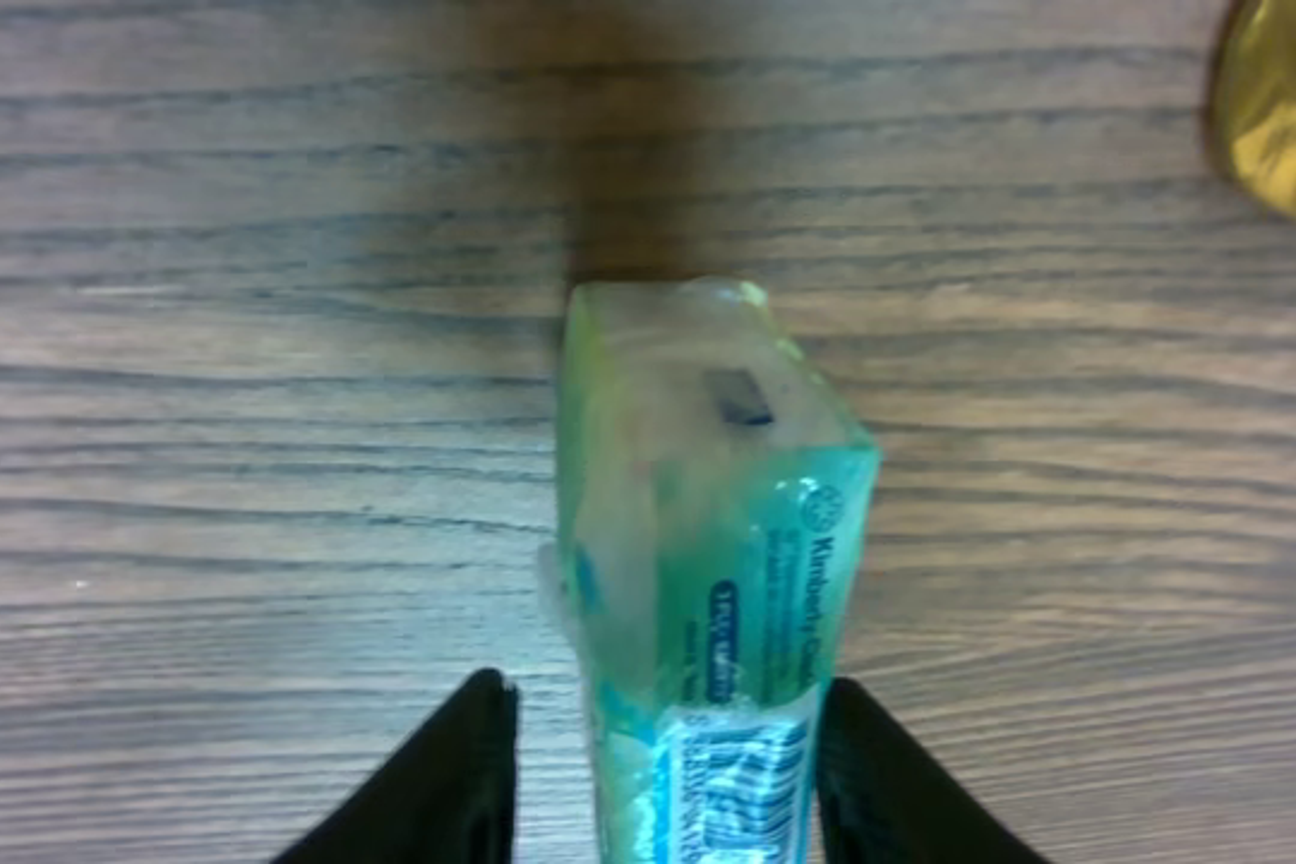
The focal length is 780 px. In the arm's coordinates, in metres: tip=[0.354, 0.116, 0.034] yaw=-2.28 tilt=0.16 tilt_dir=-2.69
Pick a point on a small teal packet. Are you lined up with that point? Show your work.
Small teal packet: at (704, 682)
Spot straight below the gripper: (682, 713)
Gap right in the picture ~ 0.000 m
Gap up in the picture ~ 0.021 m
Picture right, in the arm's axes = (cos(yaw), sin(yaw)) = (cos(-2.28), sin(-2.28)) = (-0.651, -0.759)
Picture up, in the arm's axes = (-sin(yaw), cos(yaw)) = (0.759, -0.651)
Move = gap right * picture right + gap up * picture up = 0.000 * (-0.651, -0.759) + 0.021 * (0.759, -0.651) = (0.016, -0.014) m
New position = tip + move = (0.354, 0.116) + (0.016, -0.014) = (0.370, 0.102) m
Length of the move = sqrt(0.016**2 + (-0.014)**2) = 0.021 m
Lined up (within 0.02 m)? 0.021 >= 0.02, so no
